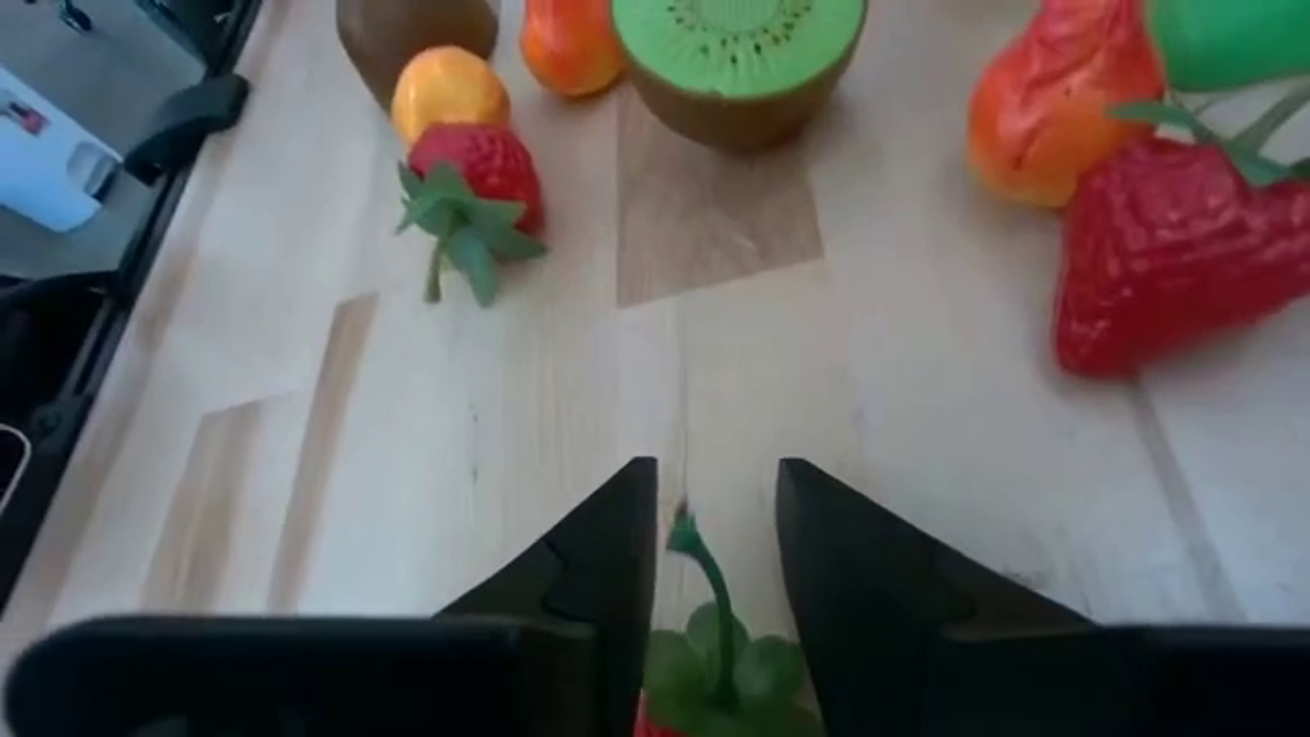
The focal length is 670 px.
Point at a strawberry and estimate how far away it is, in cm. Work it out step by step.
Pixel: (475, 187)
Edge pixels: (464, 123), (475, 294)
Size in the image = √((475 - 464)² + (294 - 123)²) = 171 px
True size ≈ 4.0 cm
Distance from the camera = focal length × true size / size in the image = 670 × 4.0 / 171 = 15.7 cm
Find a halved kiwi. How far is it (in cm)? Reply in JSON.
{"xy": [737, 60], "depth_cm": 12.8}
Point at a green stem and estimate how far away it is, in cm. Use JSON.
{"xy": [701, 660], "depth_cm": 10.1}
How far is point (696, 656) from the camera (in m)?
0.10
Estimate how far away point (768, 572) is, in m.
0.11
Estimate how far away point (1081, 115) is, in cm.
10.1
